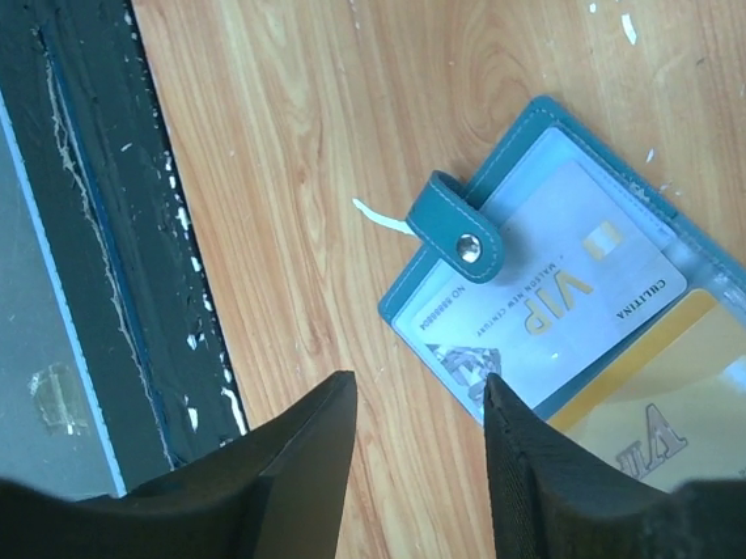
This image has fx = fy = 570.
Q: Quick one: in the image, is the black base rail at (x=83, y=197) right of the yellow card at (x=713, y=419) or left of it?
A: Left
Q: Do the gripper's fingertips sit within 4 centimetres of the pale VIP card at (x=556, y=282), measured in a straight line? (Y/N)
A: N
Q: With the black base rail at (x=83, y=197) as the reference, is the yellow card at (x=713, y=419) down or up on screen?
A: Down
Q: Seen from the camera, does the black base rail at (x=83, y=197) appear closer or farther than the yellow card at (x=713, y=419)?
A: Farther
